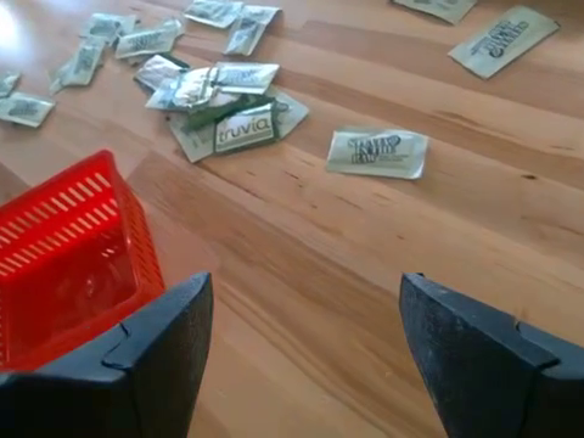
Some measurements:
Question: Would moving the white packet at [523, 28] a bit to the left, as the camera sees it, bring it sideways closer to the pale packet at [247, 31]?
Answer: yes

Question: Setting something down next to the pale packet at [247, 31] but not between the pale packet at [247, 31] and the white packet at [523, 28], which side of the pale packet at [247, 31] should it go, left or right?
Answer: left

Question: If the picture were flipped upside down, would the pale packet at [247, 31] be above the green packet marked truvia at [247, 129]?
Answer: no

